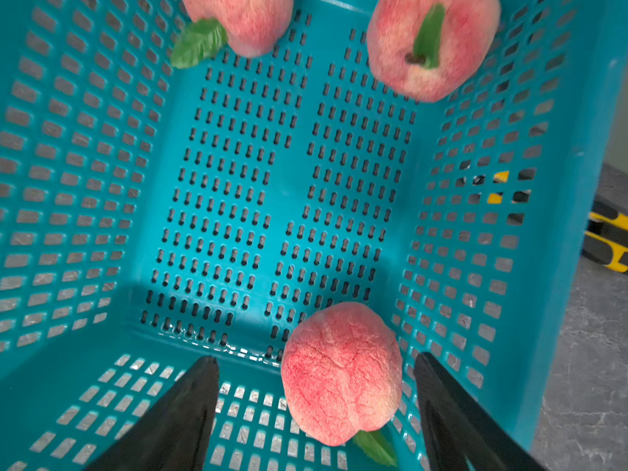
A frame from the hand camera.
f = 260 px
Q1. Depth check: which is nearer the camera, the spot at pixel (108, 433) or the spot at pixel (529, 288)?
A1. spot at pixel (529, 288)

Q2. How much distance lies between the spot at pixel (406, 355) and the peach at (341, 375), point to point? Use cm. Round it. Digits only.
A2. 6

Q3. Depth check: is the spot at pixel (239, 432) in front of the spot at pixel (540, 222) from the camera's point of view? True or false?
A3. false

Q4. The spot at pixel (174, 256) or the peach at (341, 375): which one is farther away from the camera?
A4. spot at pixel (174, 256)

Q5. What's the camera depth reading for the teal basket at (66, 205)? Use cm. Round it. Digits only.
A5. 15

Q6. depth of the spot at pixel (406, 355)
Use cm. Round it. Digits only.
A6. 18

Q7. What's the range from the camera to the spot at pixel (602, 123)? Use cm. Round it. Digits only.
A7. 11

